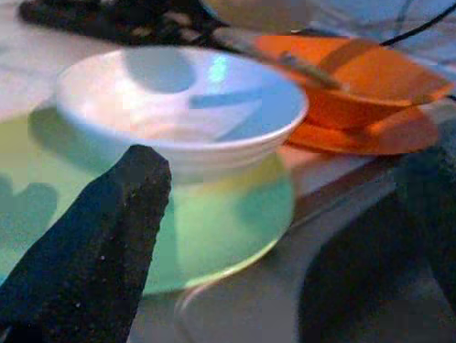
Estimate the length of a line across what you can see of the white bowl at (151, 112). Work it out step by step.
Physical size ≈ 14.3 cm
Edge pixels: (58, 107), (301, 120)
Size in the image = √((301 - 58)² + (120 - 107)²) = 243 px
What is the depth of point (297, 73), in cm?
31.5
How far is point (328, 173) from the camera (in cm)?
31.5
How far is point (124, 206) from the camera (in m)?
0.072
